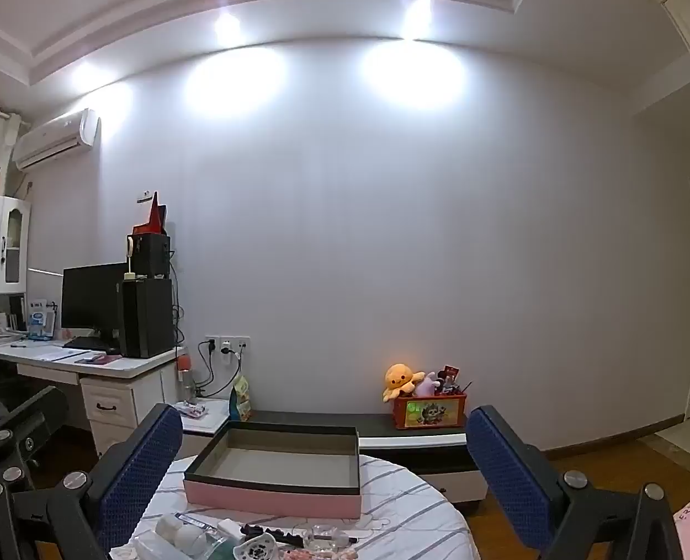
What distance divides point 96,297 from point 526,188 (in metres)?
2.410

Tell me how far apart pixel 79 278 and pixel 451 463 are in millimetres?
2110

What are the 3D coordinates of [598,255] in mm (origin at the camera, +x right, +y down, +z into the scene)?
(1541, -191, 1641)

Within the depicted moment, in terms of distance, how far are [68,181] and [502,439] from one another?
257.4 cm

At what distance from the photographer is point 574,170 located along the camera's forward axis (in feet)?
5.460

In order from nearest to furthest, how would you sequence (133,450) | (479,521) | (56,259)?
(133,450) → (479,521) → (56,259)

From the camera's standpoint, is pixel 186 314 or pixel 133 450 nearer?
pixel 133 450

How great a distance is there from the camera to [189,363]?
1.501m

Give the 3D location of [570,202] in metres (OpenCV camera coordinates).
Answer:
(1.332, -0.488, 1.655)

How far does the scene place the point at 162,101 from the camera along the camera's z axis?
65.98 inches

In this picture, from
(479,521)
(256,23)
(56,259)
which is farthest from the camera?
(56,259)

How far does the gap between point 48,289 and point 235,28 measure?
203.7 centimetres

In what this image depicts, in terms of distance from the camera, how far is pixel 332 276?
1627mm

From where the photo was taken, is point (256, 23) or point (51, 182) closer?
point (256, 23)

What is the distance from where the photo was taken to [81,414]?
5.390 ft

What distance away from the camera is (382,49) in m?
1.691

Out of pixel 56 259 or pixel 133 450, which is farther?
pixel 56 259

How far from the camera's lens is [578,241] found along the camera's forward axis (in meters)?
1.645

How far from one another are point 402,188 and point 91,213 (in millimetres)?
1833

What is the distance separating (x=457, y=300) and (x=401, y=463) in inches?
32.28

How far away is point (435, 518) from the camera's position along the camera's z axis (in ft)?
1.294

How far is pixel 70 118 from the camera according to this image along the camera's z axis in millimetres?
1504

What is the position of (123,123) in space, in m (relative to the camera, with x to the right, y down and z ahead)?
(-1.380, -1.046, 1.673)
